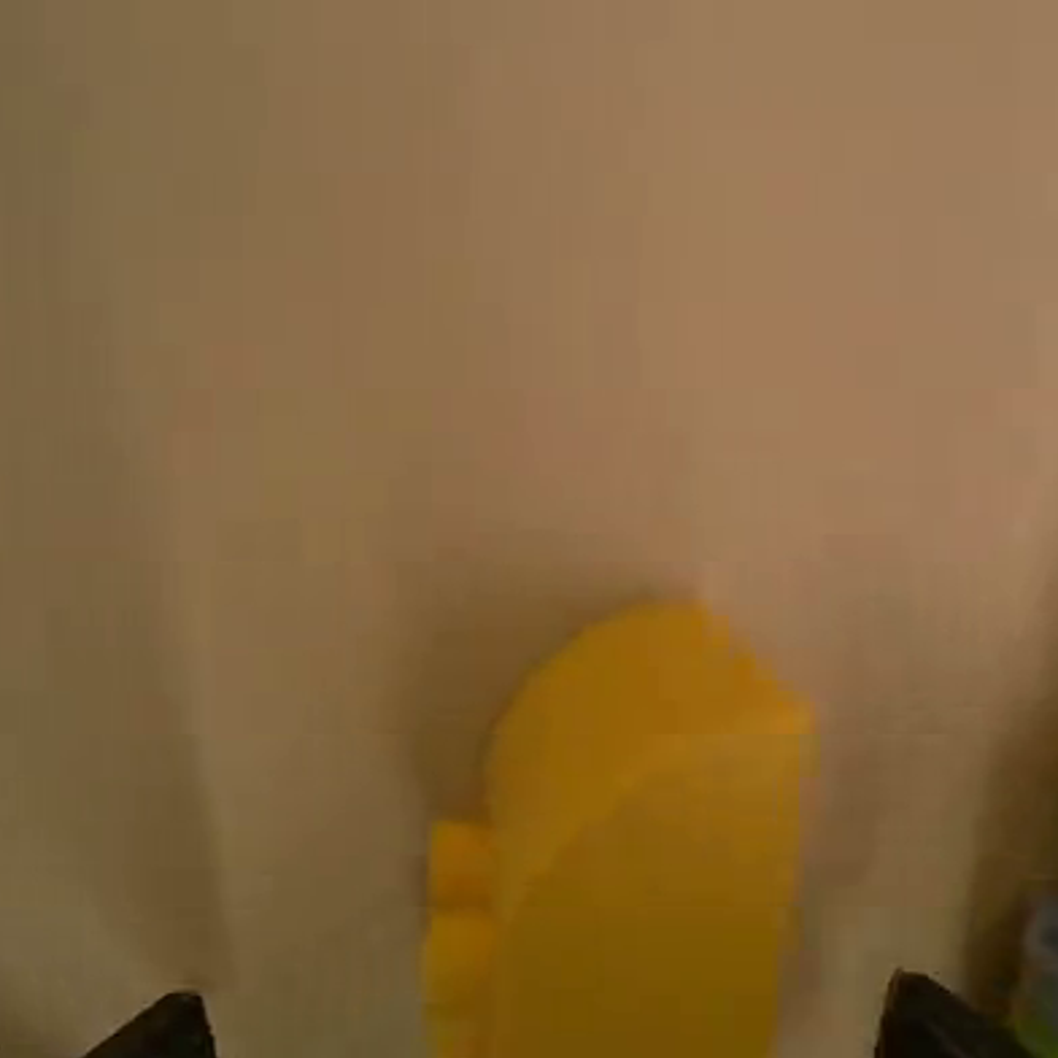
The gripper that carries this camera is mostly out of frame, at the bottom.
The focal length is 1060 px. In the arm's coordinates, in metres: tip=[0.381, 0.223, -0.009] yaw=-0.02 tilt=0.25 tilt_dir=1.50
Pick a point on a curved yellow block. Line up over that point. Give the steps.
Curved yellow block: pixel (611, 919)
Going straight down, the gripper lands at: (546, 1040)
Error right in the picture ≈ 0.004 m
Error up in the picture ≈ 0.022 m
Picture right, in the arm's axes = (cos(yaw), sin(yaw)) = (cos(-0.02), sin(-0.02)) = (1.000, -0.020)
Picture up, in the arm's axes = (-sin(yaw), cos(yaw)) = (0.020, 1.000)
Move = error right × picture right + error up × picture up = 0.004 × (1.000, -0.020) + 0.022 × (0.020, 1.000) = (0.004, 0.022) m
Target = tip + move = (0.381, 0.223) + (0.004, 0.022) = (0.385, 0.245) m
Distance to move = √(0.004² + 0.022²) = 0.022 m
Lined up already (within 0.02 m)? 0.022 ≥ 0.02, so no
